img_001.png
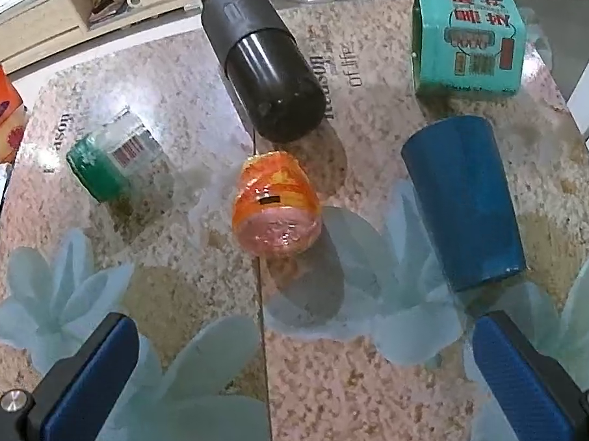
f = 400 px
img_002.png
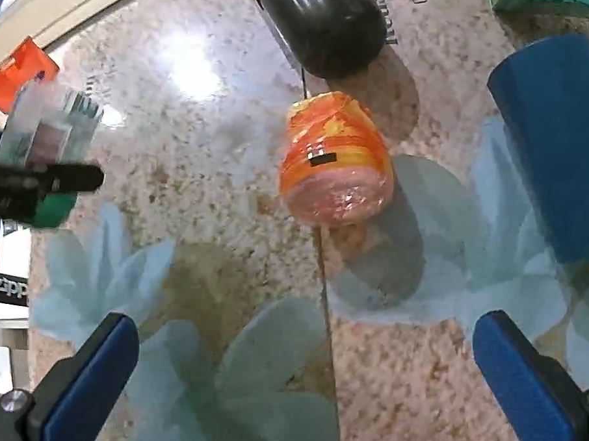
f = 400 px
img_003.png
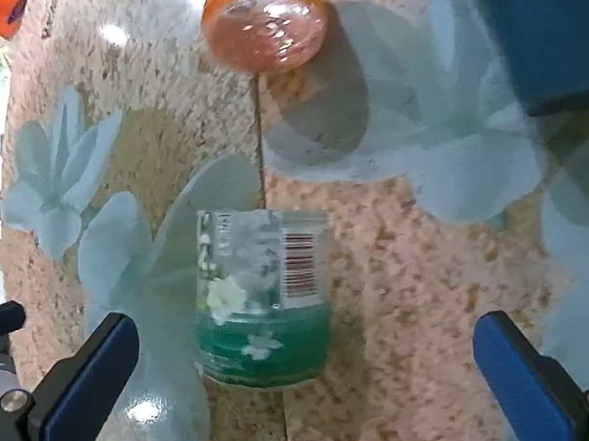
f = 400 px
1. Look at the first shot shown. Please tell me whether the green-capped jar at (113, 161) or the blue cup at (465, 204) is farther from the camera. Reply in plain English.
I'd go with the green-capped jar.
